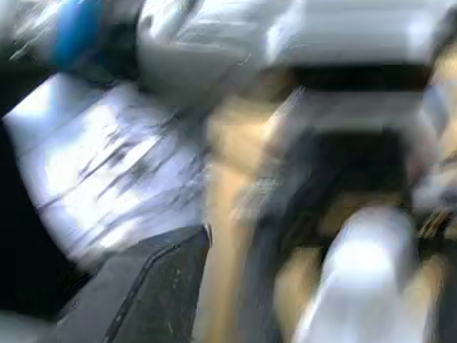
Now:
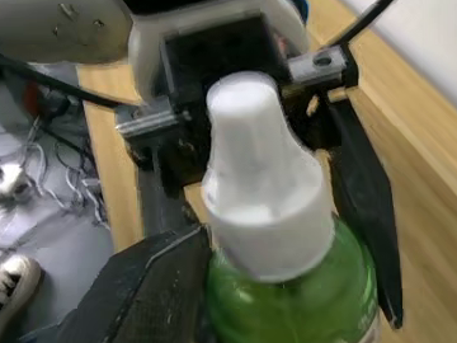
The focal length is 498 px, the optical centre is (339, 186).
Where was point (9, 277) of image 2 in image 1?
[103, 252]
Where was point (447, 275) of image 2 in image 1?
out of view
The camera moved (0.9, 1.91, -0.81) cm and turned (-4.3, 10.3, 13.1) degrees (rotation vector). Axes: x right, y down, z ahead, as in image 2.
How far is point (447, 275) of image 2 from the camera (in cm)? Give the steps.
Same point in image 1: out of view, so can't triangulate
Depth by eye ≈ 32.0 cm
